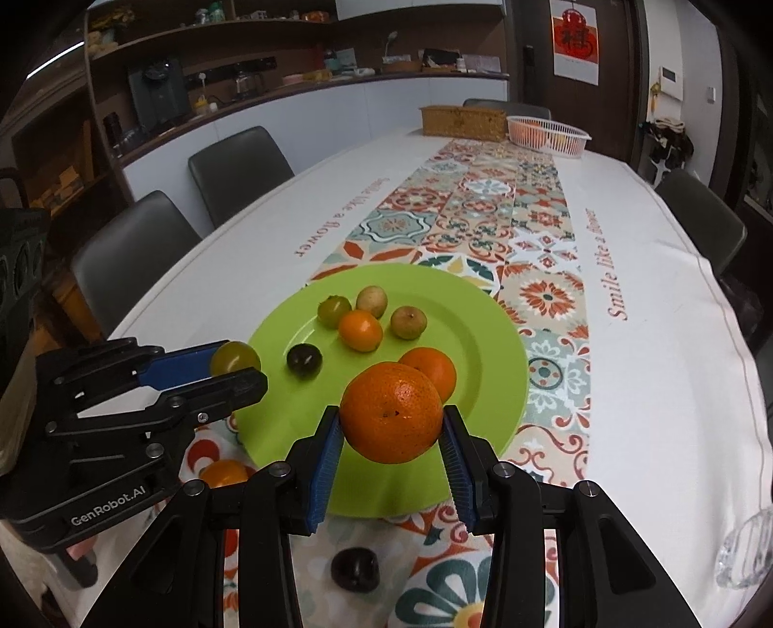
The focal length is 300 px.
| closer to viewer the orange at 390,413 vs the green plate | the orange |
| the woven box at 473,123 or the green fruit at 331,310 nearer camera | the green fruit |
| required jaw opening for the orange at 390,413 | 1.5 inches |
